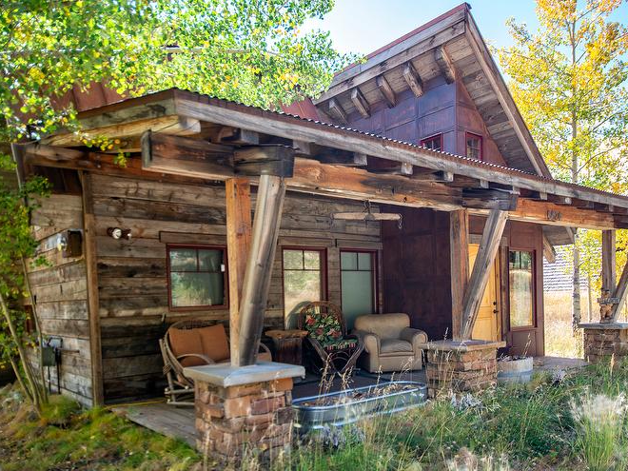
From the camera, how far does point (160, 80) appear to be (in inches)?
271

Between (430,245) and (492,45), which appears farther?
(492,45)

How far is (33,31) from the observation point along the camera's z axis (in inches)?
213

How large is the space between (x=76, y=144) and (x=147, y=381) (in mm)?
2752

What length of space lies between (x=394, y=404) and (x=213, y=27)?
6018mm

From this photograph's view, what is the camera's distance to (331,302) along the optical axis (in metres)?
7.64

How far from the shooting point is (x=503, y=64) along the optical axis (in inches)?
467

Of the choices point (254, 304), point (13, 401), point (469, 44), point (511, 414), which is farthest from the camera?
point (469, 44)

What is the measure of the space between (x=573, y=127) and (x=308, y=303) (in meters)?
7.83

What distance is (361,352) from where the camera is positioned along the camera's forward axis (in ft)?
22.2

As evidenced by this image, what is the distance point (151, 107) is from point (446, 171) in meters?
2.94

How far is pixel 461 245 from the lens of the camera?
19.1ft

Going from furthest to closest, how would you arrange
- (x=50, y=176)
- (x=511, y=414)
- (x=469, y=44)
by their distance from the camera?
(x=469, y=44), (x=50, y=176), (x=511, y=414)

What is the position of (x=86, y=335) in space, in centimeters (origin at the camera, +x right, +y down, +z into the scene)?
(-244, 107, 573)

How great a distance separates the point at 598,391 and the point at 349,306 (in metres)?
3.60

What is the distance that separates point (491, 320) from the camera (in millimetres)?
8471

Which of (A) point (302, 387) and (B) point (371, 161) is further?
(A) point (302, 387)

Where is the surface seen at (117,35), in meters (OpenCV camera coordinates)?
(-2.13, -2.17, 5.78)

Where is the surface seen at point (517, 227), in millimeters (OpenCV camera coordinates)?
(3537, -132, 8976)

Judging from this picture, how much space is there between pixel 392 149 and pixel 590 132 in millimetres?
8795

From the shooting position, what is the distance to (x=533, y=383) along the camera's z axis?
19.6ft

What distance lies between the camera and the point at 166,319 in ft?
20.0

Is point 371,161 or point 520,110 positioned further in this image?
point 520,110
